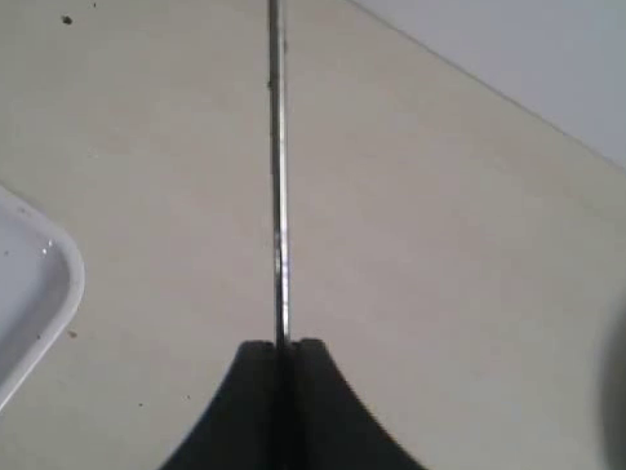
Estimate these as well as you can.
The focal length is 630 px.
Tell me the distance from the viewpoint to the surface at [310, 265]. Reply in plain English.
That's 32.1 cm.
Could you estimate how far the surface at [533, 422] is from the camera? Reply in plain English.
Close to 33.0 cm.
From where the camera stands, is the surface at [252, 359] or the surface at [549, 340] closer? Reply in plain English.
Pretty sure it's the surface at [252, 359].
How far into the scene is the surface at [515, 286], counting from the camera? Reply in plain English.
It's 35.2 cm away.
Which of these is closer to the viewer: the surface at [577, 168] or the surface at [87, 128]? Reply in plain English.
The closer one is the surface at [87, 128].
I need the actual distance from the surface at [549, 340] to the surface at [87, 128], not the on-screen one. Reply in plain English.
approx 26.2 cm
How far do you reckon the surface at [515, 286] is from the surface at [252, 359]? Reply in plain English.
Around 27.1 cm.
